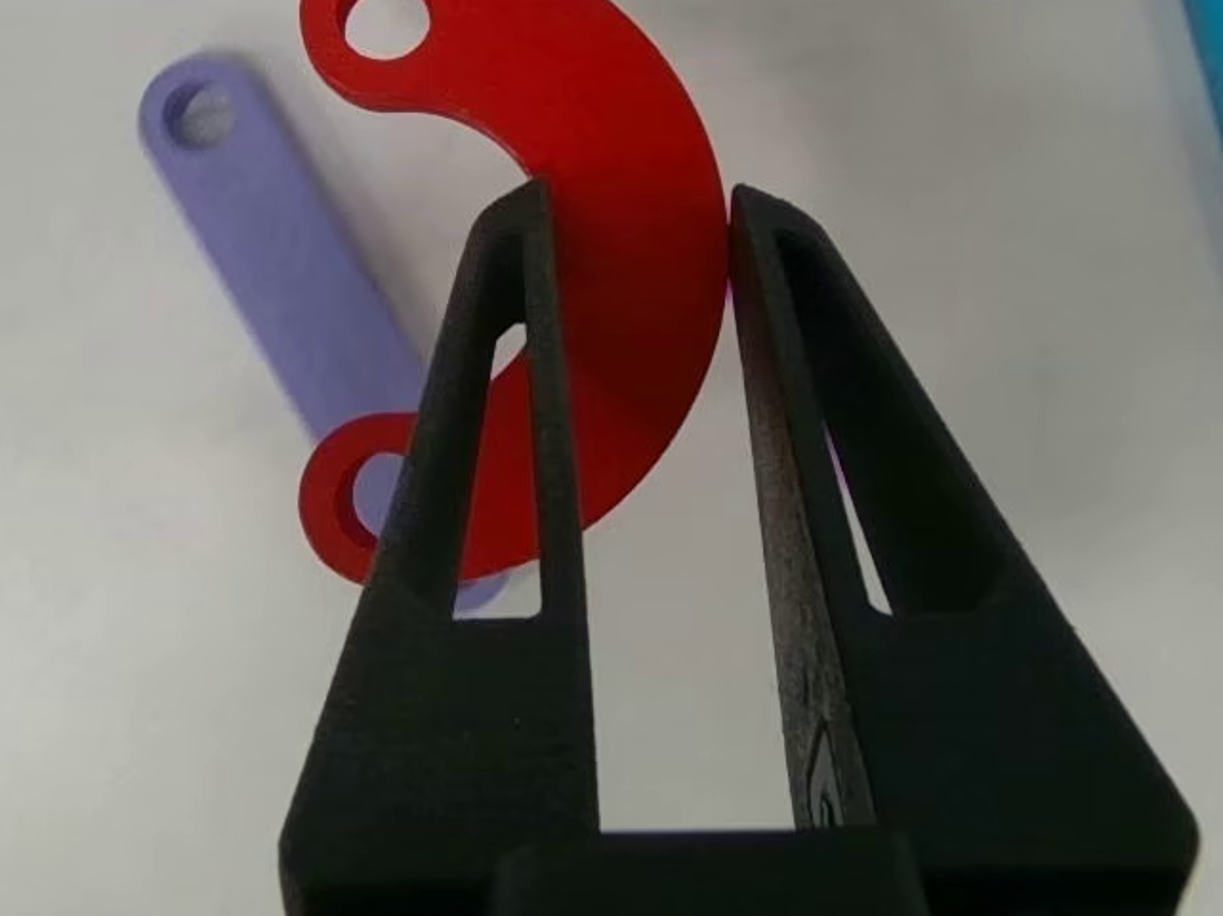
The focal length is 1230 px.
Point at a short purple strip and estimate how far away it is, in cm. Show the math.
Position in the image: (285, 250)
Endpoints: (219, 280), (335, 214)
Apparent size = √((335 − 219)² + (280 − 214)²) = 133 px
Actual size ≈ 2.0 cm
Depth = focal length × actual size ÷ apparent size = 1230 × 2.0 ÷ 133 = 18.5 cm
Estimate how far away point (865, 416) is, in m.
0.10
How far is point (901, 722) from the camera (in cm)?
7.3
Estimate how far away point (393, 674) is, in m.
0.08
